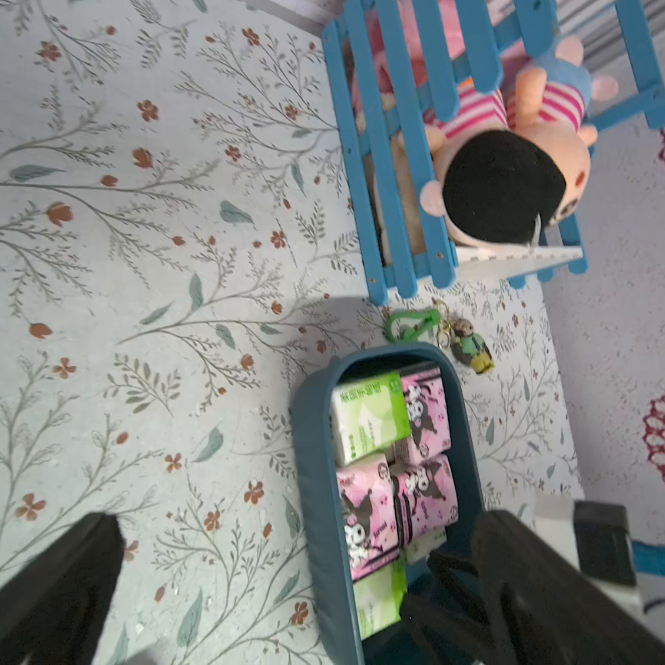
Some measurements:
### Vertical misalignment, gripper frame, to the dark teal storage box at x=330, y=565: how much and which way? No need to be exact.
8 inches down

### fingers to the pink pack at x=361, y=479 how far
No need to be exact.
8 inches

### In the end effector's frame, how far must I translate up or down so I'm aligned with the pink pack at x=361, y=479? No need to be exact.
6 inches down

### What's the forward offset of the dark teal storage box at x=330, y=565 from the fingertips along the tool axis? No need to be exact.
5 inches

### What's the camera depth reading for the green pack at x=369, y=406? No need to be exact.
12 inches

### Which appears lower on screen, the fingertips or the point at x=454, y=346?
the fingertips

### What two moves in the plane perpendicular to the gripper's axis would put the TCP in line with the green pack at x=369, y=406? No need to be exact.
2 inches to the right, 5 inches down

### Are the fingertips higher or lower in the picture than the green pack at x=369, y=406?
lower

